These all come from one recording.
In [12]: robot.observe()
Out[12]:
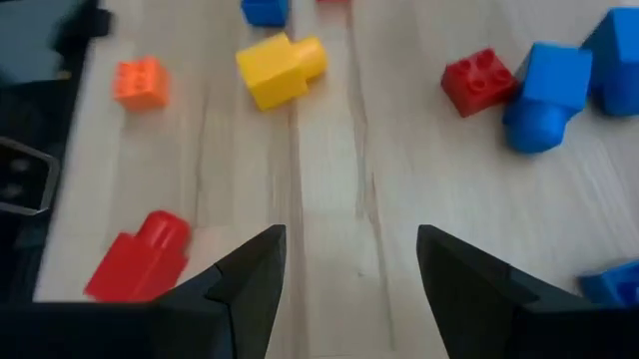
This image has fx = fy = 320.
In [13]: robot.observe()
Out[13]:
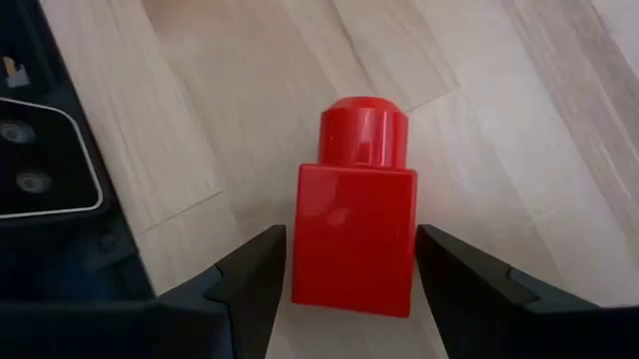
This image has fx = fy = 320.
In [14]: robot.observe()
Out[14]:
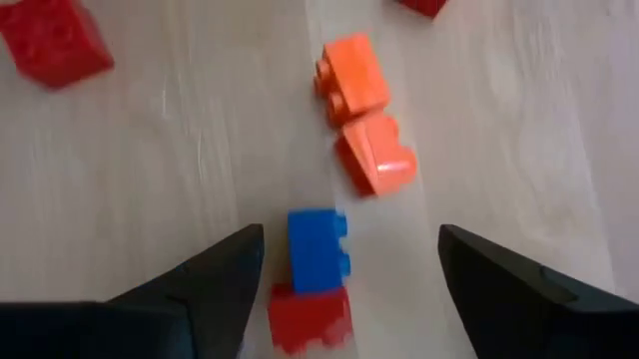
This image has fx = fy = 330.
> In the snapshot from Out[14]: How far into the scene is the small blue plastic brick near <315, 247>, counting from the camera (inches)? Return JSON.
{"estimate_in": 5}
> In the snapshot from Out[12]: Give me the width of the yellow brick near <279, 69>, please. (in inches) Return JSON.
{"estimate_in": 2}
